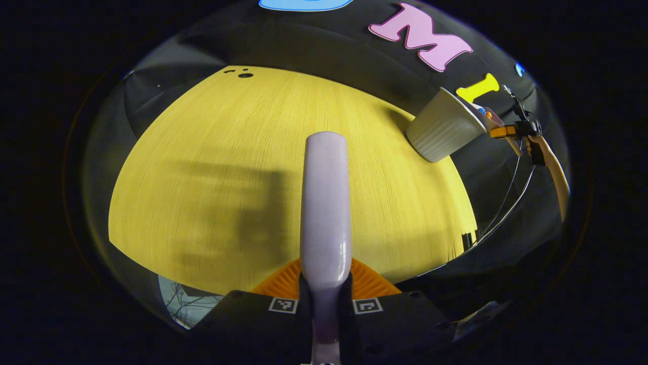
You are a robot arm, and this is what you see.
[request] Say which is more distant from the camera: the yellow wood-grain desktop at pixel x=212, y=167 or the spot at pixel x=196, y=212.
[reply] The yellow wood-grain desktop at pixel x=212, y=167.
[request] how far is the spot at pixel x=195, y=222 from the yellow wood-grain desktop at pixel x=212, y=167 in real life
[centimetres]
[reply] 10 centimetres.
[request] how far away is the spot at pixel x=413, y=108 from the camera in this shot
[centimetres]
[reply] 57 centimetres.
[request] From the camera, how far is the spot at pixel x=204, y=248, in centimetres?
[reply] 15 centimetres.
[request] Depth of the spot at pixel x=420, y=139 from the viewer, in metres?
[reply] 0.40 metres.
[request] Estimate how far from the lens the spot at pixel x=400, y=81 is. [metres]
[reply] 0.44 metres.
